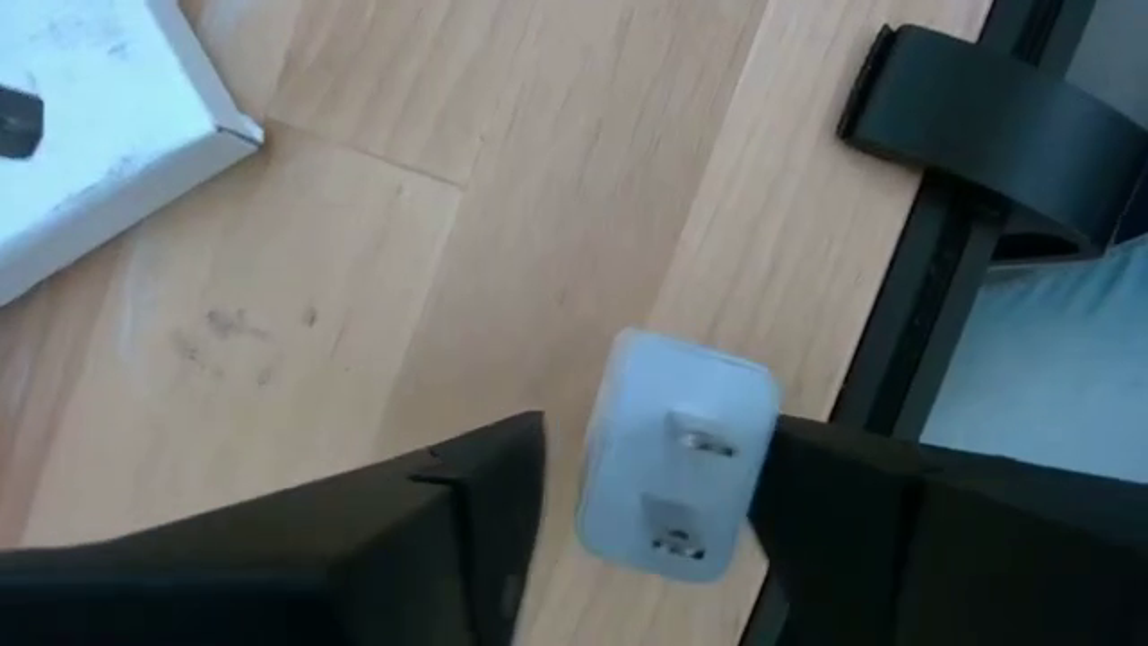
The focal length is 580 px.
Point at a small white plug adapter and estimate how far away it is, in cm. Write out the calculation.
Location: (687, 406)
Edges: (640, 569), (704, 347)
Size in the image = √((704 − 640)² + (569 − 347)²) = 231 px
True size ≈ 3.4 cm
Depth = focal length × true size ÷ size in the image = 580 × 3.4 ÷ 231 = 8.5 cm
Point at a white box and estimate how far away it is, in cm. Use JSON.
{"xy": [149, 128], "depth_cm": 11.0}
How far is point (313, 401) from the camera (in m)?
0.129
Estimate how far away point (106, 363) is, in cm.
12.9
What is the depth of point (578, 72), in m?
0.124
